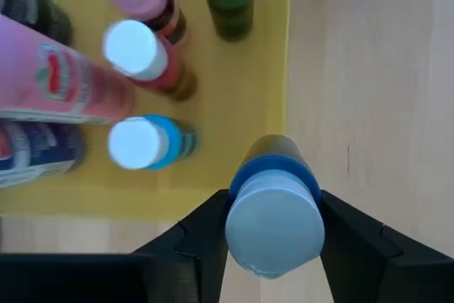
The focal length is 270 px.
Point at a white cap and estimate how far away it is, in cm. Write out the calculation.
Position in the image: (134, 49)
Edges: (114, 68), (154, 34)
Size in the image = sqrt((154 - 114)^2 + (68 - 34)^2) = 52 px
Physical size: about 2.7 cm
Distance = focal length * physical size / size in the image = 270 * 2.7 / 52 = 14.0 cm
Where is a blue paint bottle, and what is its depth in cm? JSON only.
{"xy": [152, 139], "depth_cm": 13.9}
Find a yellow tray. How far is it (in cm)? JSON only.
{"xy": [234, 110], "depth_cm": 23.9}
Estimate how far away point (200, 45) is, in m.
0.235
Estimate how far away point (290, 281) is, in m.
0.250
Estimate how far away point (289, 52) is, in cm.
23.6
